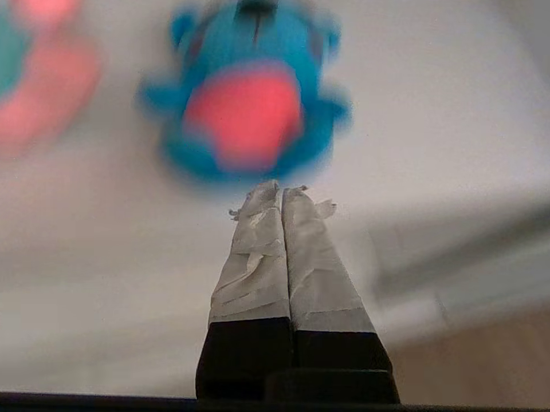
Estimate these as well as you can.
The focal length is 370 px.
### Which is the closer of the two, pixel (535, 60) or pixel (156, 42)?
Options: pixel (535, 60) | pixel (156, 42)
pixel (156, 42)

### does pixel (382, 313) sit closer to the lens than pixel (381, 171) does
Options: Yes | No
No

### Pixel (470, 56) is how far from the camera?
Options: 20 inches | 33 inches | 7 inches | 12 inches
20 inches

